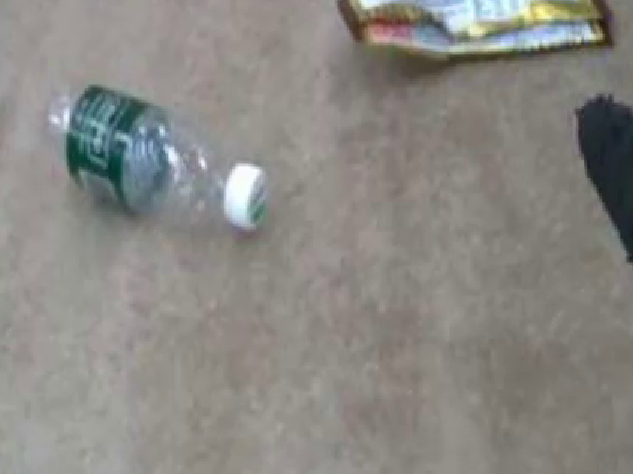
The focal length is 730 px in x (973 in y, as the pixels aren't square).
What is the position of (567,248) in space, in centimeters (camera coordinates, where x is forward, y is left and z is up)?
(46.2, -14.9, -0.4)

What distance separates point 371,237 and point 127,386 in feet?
0.569

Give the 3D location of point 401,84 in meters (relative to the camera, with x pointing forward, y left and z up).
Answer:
(0.561, -0.064, 0.089)

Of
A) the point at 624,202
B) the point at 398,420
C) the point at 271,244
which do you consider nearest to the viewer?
the point at 624,202

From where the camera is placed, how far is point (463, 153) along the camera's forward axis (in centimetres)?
51.5

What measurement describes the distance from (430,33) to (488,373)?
0.210m

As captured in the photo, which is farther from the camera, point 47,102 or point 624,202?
point 47,102

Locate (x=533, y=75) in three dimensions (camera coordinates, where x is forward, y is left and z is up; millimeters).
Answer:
(542, -156, 89)

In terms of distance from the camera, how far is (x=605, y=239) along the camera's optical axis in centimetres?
46.2

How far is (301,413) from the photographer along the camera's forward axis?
43.2 centimetres

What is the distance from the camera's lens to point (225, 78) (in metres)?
0.601

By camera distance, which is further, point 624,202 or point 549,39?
point 549,39

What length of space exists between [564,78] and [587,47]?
3.0cm

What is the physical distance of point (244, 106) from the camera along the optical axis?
579 millimetres

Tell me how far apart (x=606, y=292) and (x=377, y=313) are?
129mm

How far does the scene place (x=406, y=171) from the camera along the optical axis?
0.515 m

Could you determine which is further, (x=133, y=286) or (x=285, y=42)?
(x=285, y=42)

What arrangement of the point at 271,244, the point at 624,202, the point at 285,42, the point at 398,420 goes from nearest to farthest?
the point at 624,202
the point at 398,420
the point at 271,244
the point at 285,42

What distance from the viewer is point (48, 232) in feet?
1.771

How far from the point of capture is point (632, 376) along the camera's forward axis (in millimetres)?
415

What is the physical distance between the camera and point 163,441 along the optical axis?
43.4 centimetres

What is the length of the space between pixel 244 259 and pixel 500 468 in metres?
0.189

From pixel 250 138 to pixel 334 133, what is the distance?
0.065 metres
